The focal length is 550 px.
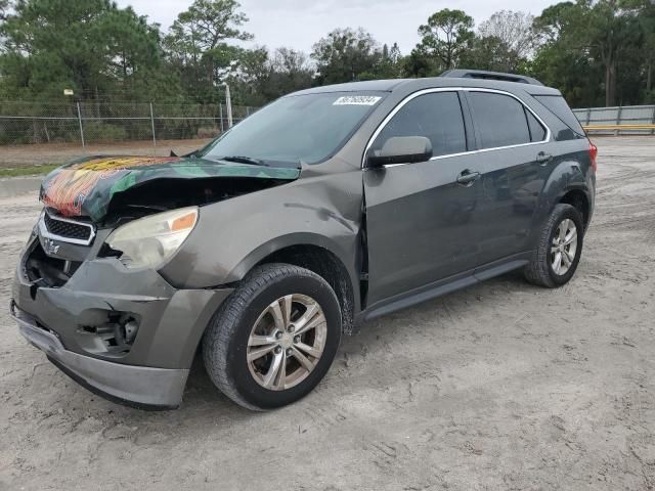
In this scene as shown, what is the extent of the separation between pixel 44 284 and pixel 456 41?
67.8 meters

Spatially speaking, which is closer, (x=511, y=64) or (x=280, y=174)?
(x=280, y=174)

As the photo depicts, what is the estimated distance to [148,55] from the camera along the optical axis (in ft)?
97.8

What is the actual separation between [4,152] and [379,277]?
2058 cm

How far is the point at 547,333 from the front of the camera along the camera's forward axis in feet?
12.5

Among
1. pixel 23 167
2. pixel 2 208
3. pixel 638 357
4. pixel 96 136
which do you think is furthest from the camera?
pixel 96 136

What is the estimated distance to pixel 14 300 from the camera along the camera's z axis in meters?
2.94

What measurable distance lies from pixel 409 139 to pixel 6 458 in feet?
8.43

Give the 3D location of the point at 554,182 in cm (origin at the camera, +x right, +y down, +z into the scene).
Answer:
(184, -51, 443)

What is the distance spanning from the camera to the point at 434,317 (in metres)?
4.14

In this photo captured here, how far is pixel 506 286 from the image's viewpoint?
484 cm

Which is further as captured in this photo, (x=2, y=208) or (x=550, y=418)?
(x=2, y=208)

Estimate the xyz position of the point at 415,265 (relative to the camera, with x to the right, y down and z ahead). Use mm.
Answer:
(546, 125, 3406)

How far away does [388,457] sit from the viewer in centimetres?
248

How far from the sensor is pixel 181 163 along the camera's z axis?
3027mm

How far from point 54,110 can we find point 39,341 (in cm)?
2211

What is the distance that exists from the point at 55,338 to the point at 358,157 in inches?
72.7

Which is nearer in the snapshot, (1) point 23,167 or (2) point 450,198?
(2) point 450,198

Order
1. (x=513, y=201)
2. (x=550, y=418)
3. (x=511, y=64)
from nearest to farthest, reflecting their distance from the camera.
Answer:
(x=550, y=418) < (x=513, y=201) < (x=511, y=64)

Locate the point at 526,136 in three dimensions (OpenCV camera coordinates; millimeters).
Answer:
(1581, -865, 4332)

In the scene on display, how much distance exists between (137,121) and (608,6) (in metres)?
50.7

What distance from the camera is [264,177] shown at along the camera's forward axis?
275 cm

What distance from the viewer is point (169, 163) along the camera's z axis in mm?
3002
